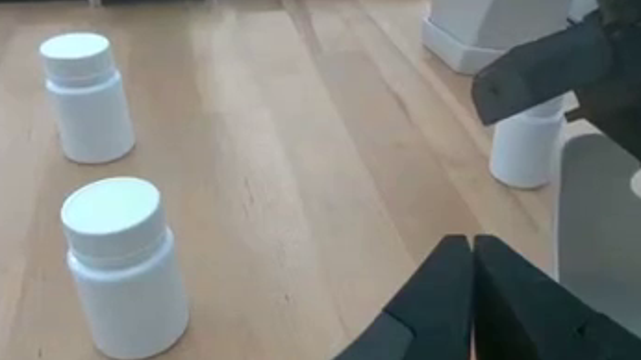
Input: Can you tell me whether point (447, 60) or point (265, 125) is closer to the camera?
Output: point (265, 125)
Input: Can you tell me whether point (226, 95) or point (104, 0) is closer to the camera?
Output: point (226, 95)
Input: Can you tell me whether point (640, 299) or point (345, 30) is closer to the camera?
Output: point (640, 299)
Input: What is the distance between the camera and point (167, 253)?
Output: 10.2 inches
